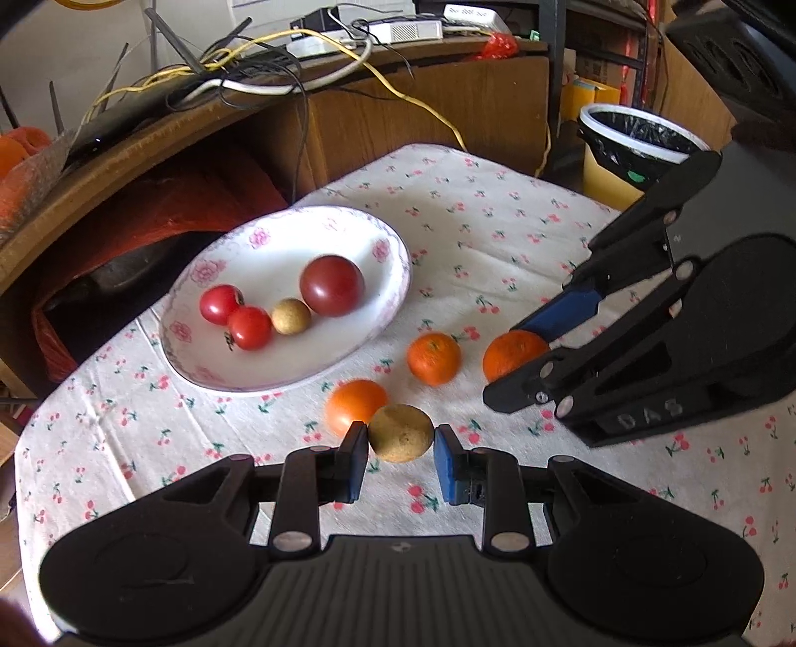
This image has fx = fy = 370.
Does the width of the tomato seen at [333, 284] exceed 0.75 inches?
Yes.

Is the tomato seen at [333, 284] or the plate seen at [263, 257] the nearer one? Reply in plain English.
The tomato is closer.

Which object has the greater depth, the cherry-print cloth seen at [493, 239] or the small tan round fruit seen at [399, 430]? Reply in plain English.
It would be the cherry-print cloth.

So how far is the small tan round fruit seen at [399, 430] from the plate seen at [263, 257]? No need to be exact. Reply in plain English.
Around 8 inches, point to point.

